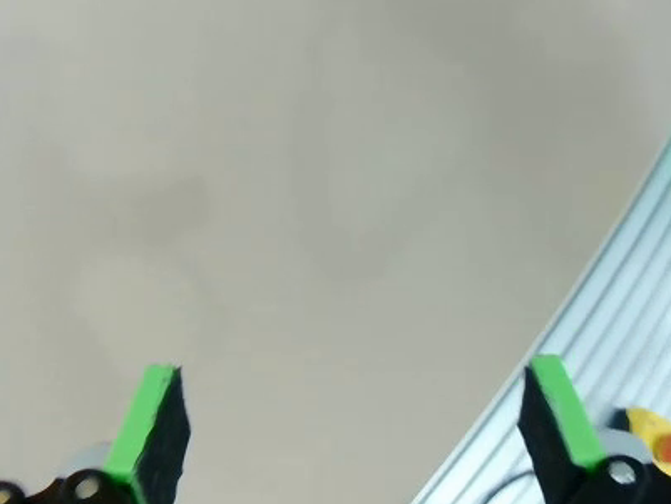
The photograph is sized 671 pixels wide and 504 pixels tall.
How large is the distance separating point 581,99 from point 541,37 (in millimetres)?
60

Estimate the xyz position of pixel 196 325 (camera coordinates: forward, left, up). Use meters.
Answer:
(0.372, 0.087, -0.046)

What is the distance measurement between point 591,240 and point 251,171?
267mm

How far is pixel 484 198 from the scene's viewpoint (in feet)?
1.403

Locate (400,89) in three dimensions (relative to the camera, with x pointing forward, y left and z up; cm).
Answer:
(41.5, -4.6, 11.4)

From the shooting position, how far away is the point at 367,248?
1.322 ft

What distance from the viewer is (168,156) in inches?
14.62

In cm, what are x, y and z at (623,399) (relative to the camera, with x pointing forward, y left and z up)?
(61.3, -31.8, -16.9)

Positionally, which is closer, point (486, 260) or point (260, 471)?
point (260, 471)

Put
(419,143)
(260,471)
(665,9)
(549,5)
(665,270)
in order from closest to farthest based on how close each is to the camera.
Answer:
(260,471) < (419,143) < (549,5) < (665,9) < (665,270)

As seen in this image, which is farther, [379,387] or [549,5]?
[549,5]

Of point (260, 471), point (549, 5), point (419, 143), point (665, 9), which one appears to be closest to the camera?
point (260, 471)

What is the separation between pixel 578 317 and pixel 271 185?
0.379 m

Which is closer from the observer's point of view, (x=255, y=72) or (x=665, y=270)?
(x=255, y=72)

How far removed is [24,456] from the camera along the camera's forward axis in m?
0.338

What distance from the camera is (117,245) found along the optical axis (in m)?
0.362

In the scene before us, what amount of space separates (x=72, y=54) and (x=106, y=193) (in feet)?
0.314

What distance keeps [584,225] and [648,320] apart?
10.15 inches

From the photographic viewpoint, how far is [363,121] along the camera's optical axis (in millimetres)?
407

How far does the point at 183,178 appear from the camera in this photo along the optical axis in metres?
0.374

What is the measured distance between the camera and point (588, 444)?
0.339 ft

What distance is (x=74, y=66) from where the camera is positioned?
35.8 cm

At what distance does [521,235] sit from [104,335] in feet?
0.974
